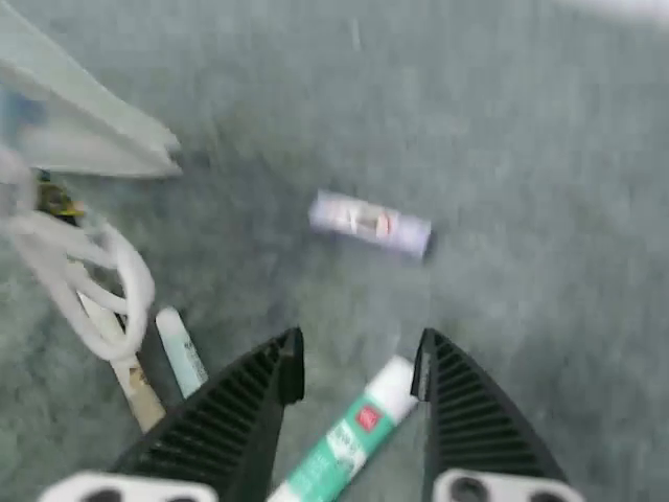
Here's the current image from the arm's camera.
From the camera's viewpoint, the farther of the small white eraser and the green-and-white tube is the small white eraser.
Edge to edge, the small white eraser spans 2.1 centimetres.
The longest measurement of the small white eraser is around 6.6 centimetres.
